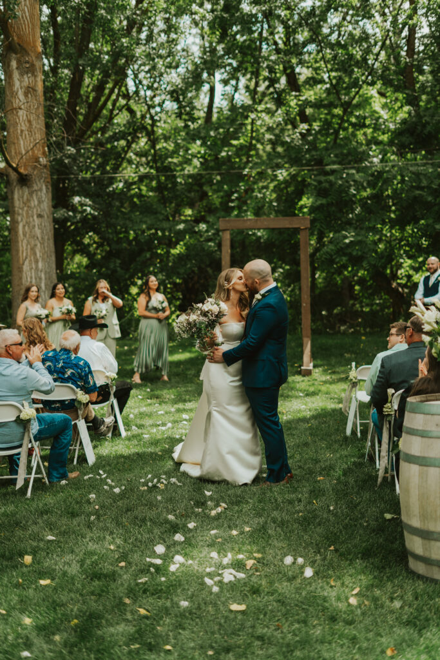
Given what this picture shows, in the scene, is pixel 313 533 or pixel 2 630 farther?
pixel 313 533

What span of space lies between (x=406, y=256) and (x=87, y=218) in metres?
9.98

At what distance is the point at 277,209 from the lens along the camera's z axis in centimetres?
1844

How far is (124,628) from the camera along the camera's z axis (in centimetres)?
327

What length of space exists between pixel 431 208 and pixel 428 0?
504 centimetres

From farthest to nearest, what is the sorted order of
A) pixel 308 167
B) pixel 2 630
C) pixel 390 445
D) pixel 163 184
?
pixel 163 184, pixel 308 167, pixel 390 445, pixel 2 630

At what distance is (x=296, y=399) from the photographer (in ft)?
32.4

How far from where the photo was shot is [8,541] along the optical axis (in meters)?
4.46

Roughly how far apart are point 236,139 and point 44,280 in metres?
9.95

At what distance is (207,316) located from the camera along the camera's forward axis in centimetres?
559

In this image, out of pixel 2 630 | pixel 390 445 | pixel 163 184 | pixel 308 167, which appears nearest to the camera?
pixel 2 630

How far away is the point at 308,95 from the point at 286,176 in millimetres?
2902

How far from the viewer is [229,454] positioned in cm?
569

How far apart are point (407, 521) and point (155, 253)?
17465mm

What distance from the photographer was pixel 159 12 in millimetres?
16156

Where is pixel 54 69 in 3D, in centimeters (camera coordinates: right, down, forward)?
(-467, -735, 1719)

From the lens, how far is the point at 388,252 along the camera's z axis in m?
16.9

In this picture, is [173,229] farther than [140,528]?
Yes

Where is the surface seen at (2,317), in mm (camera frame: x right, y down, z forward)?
(-7976, -460, 22312)

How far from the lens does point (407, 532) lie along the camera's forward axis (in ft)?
12.2

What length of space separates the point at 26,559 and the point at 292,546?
1.82 metres

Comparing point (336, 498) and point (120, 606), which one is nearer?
point (120, 606)

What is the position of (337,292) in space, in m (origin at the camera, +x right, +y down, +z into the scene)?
(4.23, -1.33, 21.88)
